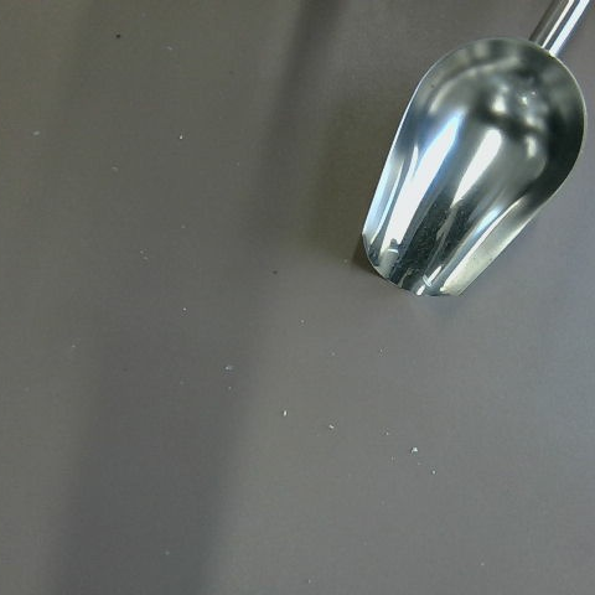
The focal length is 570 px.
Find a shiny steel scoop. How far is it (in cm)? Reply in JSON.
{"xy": [489, 139], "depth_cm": 33.1}
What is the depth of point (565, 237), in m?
0.353
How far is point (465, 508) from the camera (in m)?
0.345
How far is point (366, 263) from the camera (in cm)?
34.4
